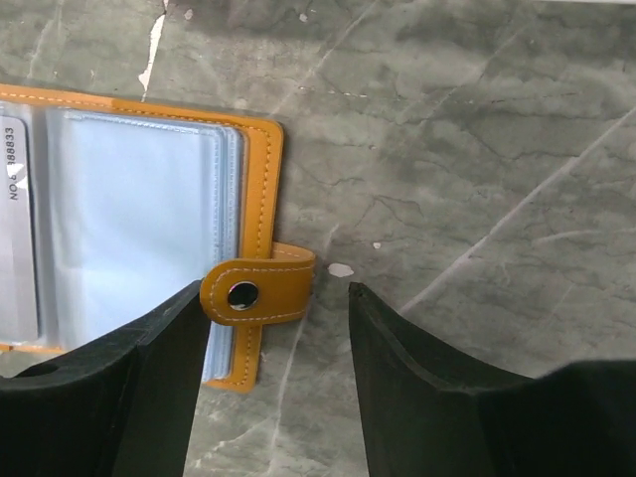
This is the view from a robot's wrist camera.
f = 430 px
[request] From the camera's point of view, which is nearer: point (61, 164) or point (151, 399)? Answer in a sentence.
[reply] The nearer one is point (151, 399).
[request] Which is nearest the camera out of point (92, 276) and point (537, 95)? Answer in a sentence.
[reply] Point (537, 95) is the nearer one.
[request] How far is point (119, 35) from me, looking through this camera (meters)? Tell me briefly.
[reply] Looks like 0.137 metres.
